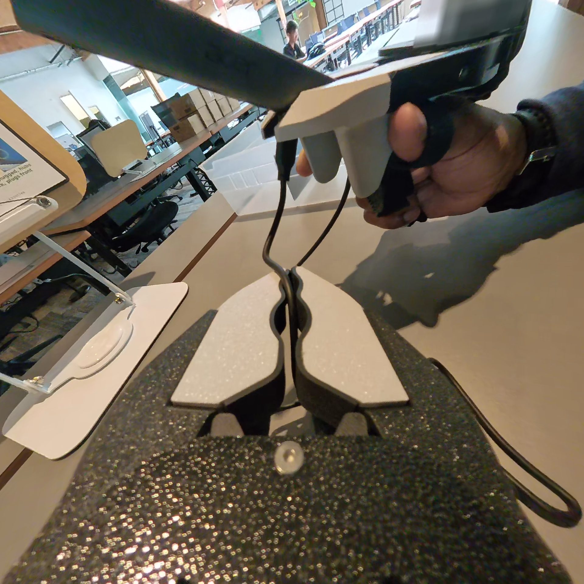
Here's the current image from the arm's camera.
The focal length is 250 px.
The estimated depth of the spot at (125, 128) from the camera is 5.0 ft.
Looking at the spot at (137, 189) and the spot at (463, 93), the camera sits closer to the spot at (463, 93).
The image puts the spot at (119, 204) at a depth of 4.8 ft.
The range offset of the spot at (184, 196) beyond the spot at (438, 148) is 12.8 ft.
The spot at (406, 83) appears at a camera distance of 0.4 ft.
